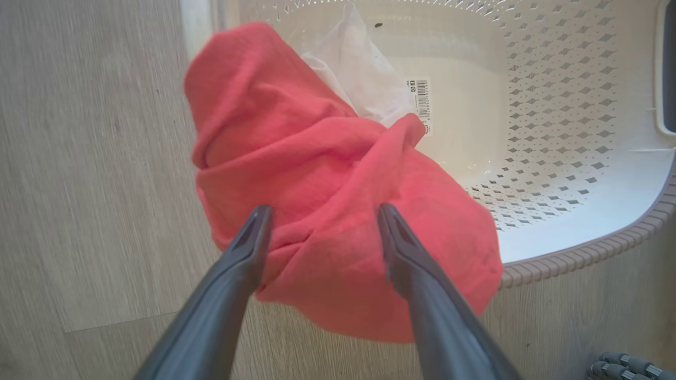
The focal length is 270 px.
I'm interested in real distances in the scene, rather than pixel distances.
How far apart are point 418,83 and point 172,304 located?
32.5 cm

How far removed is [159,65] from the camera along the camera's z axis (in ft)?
0.739

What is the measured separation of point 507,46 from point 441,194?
9.85 inches

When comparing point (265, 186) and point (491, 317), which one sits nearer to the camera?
point (265, 186)

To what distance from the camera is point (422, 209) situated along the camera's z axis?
110 mm

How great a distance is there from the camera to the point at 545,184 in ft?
0.794

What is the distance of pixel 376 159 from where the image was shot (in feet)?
0.350

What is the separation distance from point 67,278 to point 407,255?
31.3 centimetres

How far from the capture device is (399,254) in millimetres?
81

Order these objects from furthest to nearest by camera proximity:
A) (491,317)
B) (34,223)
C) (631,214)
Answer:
(491,317)
(34,223)
(631,214)

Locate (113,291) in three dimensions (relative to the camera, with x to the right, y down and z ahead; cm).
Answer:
(-20.8, 9.5, 24.1)

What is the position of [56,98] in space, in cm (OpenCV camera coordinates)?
(-24.1, -7.8, 21.1)

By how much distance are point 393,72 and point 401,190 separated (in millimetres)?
169

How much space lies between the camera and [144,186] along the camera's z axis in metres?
0.236

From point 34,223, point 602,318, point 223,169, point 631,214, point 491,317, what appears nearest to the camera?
point 223,169

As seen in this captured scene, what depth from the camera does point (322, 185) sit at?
4.07 inches

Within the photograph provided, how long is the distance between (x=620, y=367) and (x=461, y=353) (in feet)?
1.601

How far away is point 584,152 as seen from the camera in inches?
8.78

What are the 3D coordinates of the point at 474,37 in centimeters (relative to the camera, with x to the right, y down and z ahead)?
(14.2, -15.9, 27.0)

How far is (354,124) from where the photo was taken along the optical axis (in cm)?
10.9

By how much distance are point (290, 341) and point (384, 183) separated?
250mm

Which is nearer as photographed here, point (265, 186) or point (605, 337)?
point (265, 186)

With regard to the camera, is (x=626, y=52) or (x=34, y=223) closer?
(x=626, y=52)
